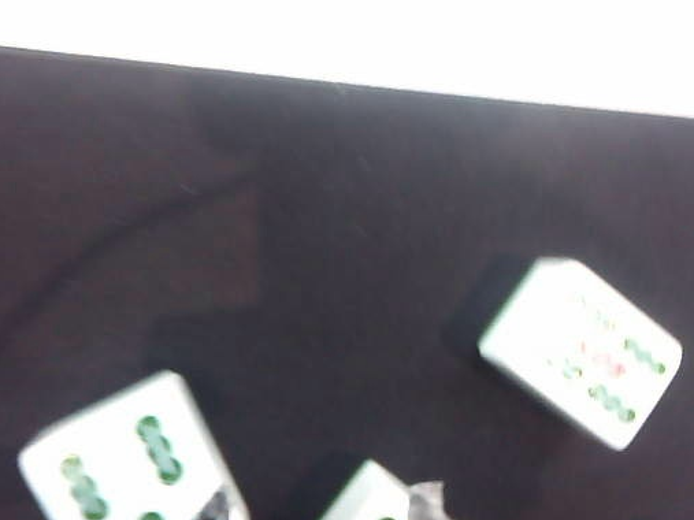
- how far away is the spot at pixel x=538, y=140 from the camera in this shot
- approx. 18.0 cm
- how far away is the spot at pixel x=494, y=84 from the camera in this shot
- approx. 18.0 cm
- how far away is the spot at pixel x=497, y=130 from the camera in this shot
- approx. 17.7 cm
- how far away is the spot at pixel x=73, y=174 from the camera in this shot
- approx. 15.4 cm
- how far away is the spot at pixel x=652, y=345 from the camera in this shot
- approx. 16.2 cm
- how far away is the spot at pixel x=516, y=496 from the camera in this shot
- approx. 17.8 cm
